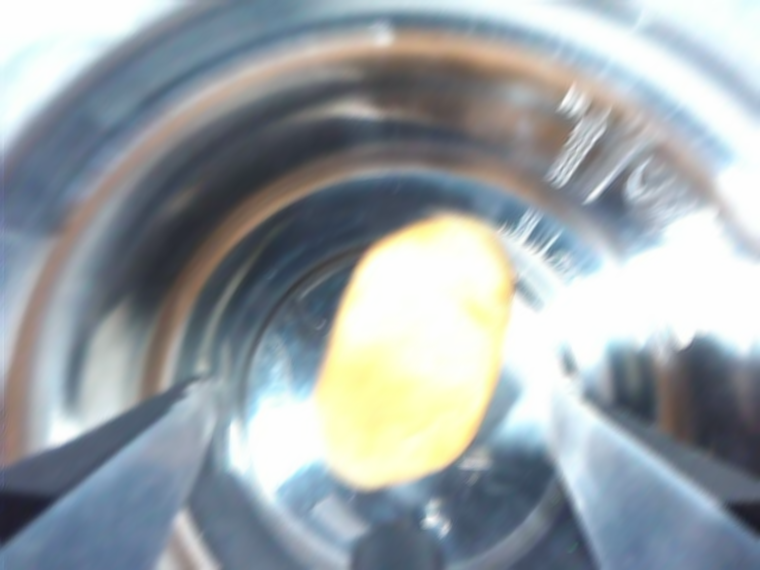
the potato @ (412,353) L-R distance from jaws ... Right by 7 mm.
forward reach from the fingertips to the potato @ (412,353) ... 17 mm.
